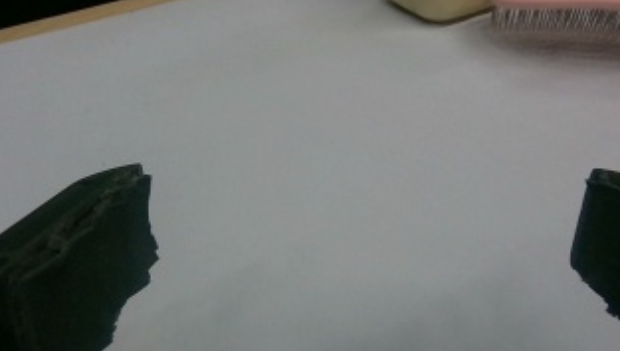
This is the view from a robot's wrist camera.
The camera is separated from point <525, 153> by 21.5 cm.
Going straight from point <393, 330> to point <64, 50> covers 32.7 cm.
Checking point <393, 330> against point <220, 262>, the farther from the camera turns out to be point <220, 262>.
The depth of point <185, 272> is 17.9 cm.
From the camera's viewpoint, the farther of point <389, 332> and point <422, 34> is point <422, 34>.
